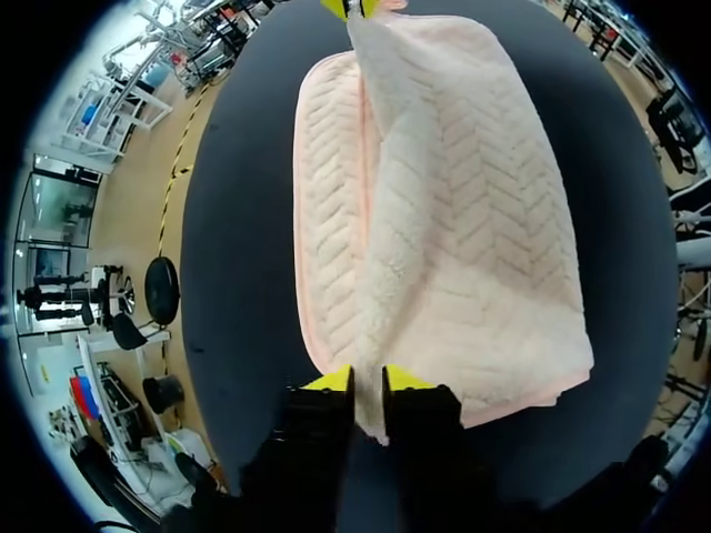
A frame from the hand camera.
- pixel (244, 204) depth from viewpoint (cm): 20
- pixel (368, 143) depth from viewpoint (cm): 17
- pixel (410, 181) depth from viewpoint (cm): 14
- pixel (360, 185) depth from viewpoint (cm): 17
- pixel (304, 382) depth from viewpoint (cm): 18
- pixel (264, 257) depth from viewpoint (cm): 19
